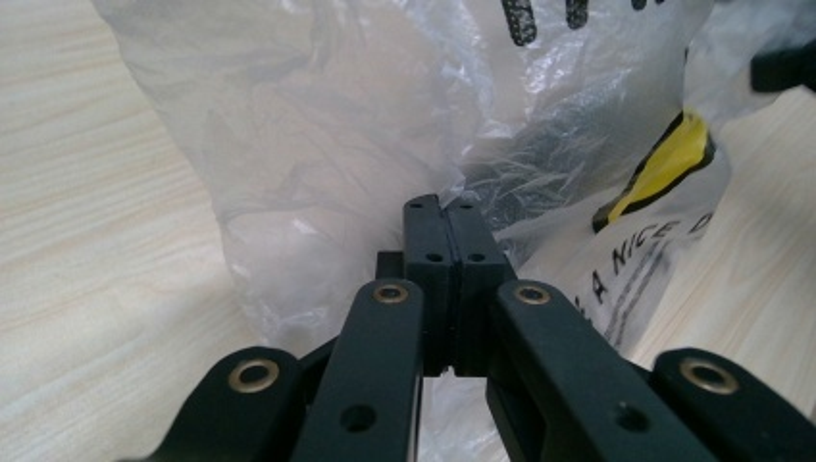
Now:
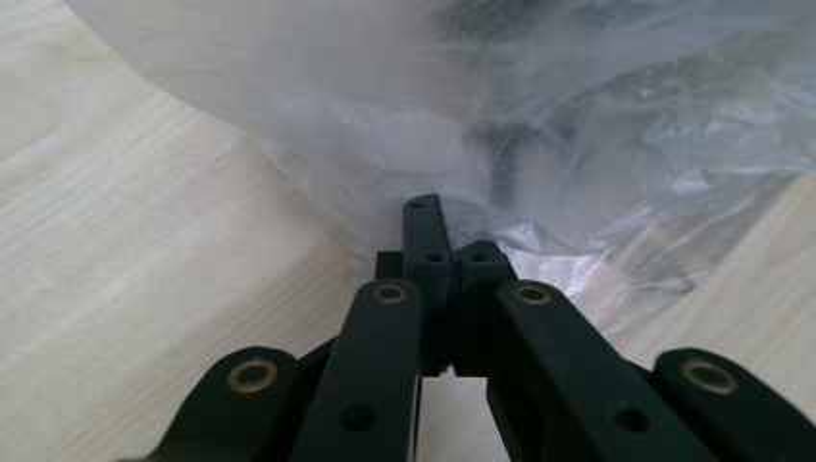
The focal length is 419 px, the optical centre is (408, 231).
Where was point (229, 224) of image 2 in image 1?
hidden
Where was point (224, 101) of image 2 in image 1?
[247, 318]
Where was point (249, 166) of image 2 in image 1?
hidden
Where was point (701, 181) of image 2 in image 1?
hidden
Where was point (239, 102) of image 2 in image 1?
[256, 319]
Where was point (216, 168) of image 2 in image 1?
hidden
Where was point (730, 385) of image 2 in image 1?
on the gripper
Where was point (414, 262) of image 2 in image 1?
on the gripper
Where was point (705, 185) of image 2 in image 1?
hidden
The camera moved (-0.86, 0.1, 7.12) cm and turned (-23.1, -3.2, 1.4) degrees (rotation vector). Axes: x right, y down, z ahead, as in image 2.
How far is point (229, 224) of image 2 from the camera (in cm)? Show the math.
In image 1: hidden, so can't triangulate
Depth: about 11.1 cm
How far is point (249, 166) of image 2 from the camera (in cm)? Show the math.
In image 1: hidden, so can't triangulate
Depth: about 11.5 cm
